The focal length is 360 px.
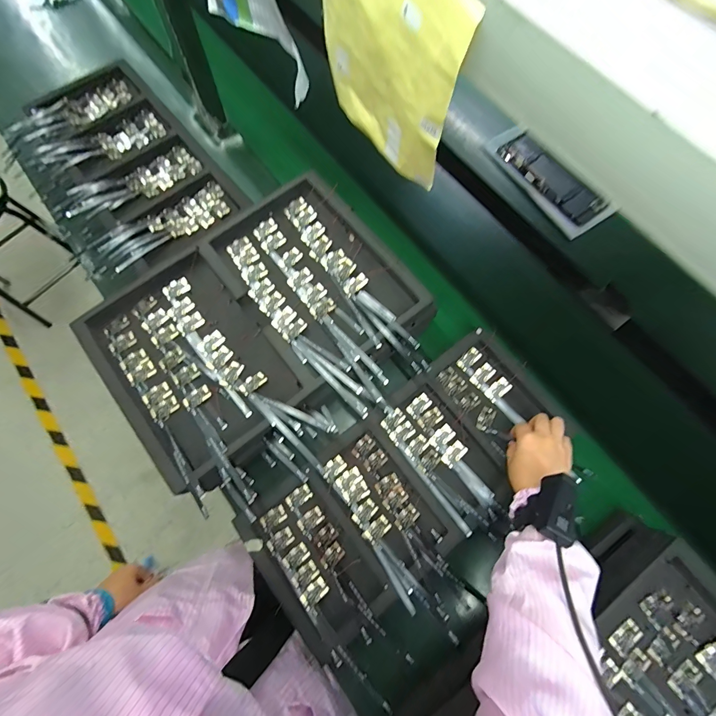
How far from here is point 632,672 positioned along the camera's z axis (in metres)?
0.423

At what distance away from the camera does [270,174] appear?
2.627ft

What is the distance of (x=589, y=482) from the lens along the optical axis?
2.004ft

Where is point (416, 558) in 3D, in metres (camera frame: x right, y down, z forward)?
(0.082, 0.281, 0.503)

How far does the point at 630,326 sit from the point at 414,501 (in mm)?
548

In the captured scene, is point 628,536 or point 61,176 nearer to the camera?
point 628,536

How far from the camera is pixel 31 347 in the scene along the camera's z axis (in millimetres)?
1377

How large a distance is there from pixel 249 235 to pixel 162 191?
0.770 ft

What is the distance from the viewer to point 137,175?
0.678 m

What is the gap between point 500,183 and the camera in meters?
0.757

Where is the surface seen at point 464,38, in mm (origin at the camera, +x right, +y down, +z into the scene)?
(68, -204, 229)

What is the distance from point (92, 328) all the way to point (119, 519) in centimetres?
101.6

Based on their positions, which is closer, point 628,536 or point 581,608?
point 581,608

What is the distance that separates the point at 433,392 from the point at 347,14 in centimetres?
45.7

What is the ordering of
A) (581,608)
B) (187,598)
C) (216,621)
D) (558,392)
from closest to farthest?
(581,608), (216,621), (187,598), (558,392)

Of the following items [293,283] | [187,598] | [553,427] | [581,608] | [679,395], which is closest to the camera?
[581,608]

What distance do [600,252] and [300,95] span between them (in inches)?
23.54

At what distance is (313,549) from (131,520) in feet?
3.401

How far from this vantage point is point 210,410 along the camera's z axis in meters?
0.501

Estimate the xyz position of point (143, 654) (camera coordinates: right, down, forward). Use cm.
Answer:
(-15.2, 21.0, 25.5)

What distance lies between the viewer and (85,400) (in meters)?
1.330

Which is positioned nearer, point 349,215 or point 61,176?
point 349,215

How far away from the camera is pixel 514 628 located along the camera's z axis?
313 millimetres
